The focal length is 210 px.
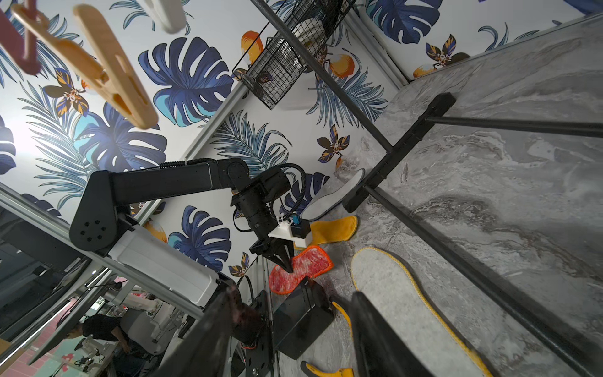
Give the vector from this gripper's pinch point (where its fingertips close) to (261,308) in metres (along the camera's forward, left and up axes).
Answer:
(0.426, 0.076, -0.236)

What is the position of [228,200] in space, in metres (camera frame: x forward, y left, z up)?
(0.717, 0.217, -0.049)

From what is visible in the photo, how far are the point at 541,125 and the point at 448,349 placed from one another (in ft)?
0.927

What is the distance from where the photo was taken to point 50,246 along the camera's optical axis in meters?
0.694

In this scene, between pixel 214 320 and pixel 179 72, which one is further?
pixel 179 72

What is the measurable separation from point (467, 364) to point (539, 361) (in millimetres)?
51

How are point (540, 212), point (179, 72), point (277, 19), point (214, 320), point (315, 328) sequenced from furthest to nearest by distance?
point (179, 72), point (277, 19), point (315, 328), point (540, 212), point (214, 320)

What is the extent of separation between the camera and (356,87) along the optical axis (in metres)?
0.727

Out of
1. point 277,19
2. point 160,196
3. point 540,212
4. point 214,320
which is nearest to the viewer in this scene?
point 214,320

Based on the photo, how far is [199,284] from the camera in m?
0.421

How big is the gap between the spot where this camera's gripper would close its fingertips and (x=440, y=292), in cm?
24.6

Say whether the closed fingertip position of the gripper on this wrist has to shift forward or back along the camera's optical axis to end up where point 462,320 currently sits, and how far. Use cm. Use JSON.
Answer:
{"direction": "forward", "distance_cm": 12.5}

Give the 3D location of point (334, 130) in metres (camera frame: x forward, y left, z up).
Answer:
(0.744, -0.148, 0.178)

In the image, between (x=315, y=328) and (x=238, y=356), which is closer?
(x=315, y=328)

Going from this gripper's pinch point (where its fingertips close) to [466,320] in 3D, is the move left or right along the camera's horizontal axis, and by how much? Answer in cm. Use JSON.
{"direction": "right", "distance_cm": 18.0}

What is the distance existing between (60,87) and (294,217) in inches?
28.02

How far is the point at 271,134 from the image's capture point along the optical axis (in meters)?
0.705

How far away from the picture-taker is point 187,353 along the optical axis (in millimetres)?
61

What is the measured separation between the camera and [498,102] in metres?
0.355

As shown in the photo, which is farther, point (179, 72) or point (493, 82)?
point (179, 72)

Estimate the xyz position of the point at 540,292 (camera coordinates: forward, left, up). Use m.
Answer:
(0.190, -0.224, -0.090)

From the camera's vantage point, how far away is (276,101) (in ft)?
1.904

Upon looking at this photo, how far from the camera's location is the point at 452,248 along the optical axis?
0.270 m

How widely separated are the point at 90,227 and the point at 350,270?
1.477 ft

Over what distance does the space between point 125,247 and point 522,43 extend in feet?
2.679

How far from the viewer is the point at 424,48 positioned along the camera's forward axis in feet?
1.975

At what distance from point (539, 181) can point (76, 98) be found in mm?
963
